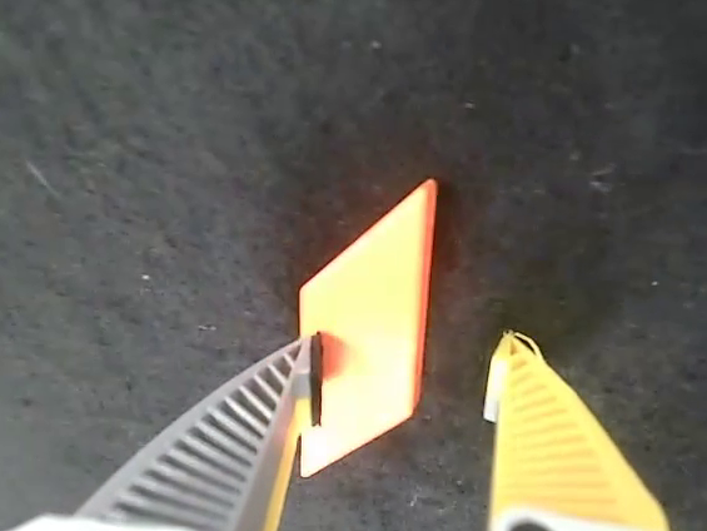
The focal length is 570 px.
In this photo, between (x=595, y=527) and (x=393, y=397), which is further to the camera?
(x=393, y=397)

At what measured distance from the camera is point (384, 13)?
0.100 meters

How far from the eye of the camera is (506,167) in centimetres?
10.9

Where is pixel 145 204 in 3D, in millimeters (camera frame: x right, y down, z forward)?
(-46, -13, 125)

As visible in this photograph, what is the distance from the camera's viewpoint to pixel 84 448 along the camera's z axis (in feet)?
0.518

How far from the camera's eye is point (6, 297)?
0.466 feet

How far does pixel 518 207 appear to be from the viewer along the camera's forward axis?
0.111 m

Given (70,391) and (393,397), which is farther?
(70,391)

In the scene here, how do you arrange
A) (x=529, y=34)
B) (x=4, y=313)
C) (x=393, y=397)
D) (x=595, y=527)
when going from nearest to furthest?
1. (x=595, y=527)
2. (x=529, y=34)
3. (x=393, y=397)
4. (x=4, y=313)

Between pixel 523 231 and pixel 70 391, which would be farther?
pixel 70 391

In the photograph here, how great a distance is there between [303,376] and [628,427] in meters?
0.074

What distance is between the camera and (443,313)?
0.123 meters

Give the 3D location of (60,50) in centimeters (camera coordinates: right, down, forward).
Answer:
(-5.8, -4.3, 11.3)

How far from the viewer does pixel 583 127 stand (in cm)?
10.3

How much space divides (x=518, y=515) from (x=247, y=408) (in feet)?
0.160

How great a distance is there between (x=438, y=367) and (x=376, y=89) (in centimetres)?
6.2

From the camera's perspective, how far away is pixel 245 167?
11.7 centimetres

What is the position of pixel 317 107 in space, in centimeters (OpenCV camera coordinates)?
(-0.7, -3.0, 10.9)

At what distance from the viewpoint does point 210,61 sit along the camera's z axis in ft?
0.359

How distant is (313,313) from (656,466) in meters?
0.085

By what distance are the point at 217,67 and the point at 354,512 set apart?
0.115 meters

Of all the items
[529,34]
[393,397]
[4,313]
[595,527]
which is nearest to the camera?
[595,527]

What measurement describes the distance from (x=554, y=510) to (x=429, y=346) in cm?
5.1
